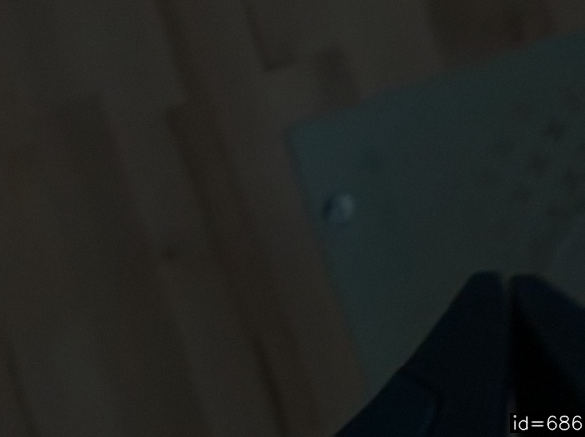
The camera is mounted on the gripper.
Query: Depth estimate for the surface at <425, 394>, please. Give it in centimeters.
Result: 6.9
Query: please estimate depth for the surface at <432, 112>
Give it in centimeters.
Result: 22.7
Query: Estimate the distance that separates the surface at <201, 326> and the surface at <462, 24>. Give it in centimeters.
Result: 20.7
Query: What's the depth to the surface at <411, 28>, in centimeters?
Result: 37.6
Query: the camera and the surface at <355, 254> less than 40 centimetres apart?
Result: Yes.
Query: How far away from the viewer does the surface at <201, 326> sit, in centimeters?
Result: 41.8
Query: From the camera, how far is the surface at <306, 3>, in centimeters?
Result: 38.9
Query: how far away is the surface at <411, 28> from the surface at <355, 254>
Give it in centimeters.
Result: 17.9
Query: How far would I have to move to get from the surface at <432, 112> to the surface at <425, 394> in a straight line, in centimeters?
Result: 16.7
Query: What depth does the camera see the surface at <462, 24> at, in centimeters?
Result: 36.8
